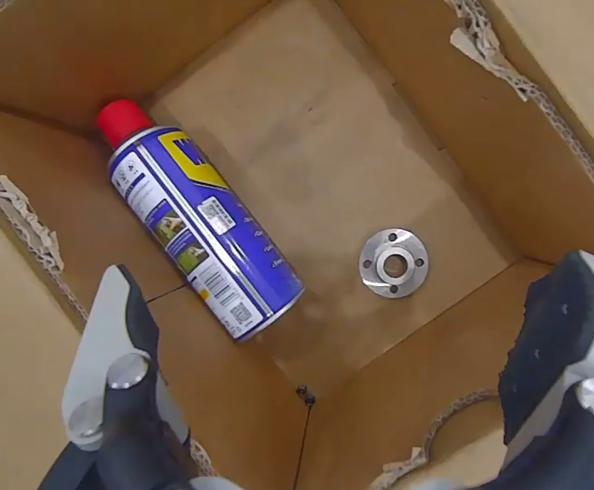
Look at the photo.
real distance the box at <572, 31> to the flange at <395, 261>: 20 centimetres
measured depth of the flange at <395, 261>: 32 centimetres
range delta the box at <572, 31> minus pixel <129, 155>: -13 centimetres
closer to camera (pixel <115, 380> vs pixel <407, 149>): pixel <115, 380>
